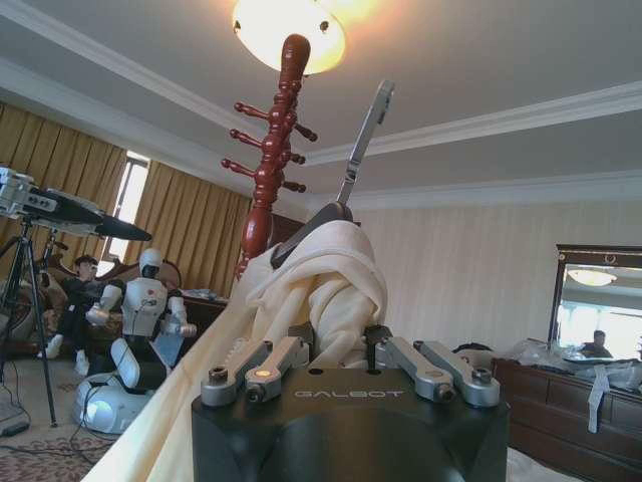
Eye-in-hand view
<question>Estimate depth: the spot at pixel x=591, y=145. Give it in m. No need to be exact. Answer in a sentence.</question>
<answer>The estimated depth of the spot at pixel x=591, y=145 from the camera is 2.8 metres.</answer>
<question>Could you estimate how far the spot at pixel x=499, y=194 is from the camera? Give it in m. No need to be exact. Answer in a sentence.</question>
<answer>The range from the camera to the spot at pixel x=499, y=194 is 3.8 metres.</answer>
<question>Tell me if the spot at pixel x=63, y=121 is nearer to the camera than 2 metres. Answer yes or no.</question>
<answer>no</answer>
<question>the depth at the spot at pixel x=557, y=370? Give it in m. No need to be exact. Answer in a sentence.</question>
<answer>In camera coordinates, the spot at pixel x=557, y=370 has a depth of 2.7 metres.</answer>
